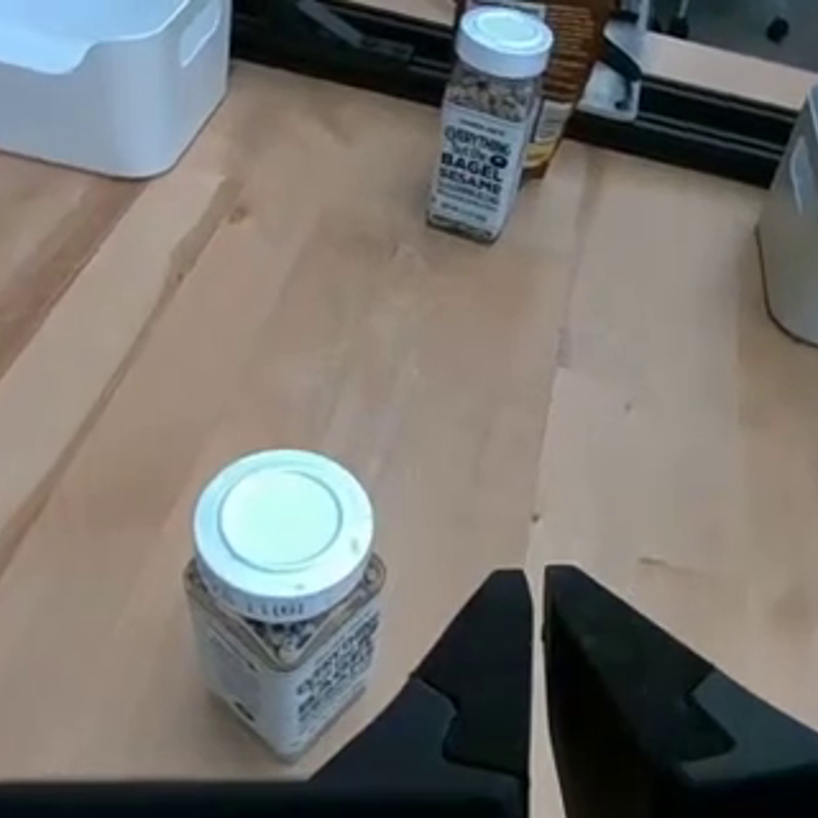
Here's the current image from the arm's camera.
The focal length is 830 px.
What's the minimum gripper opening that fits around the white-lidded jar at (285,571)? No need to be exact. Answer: 5 cm
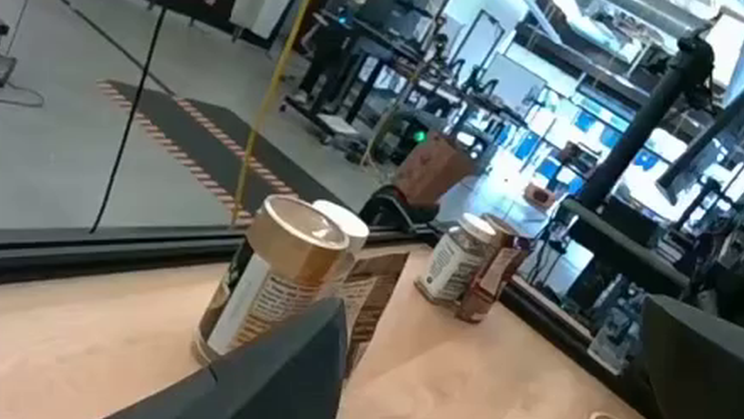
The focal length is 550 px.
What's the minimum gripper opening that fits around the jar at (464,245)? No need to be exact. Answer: 5 cm
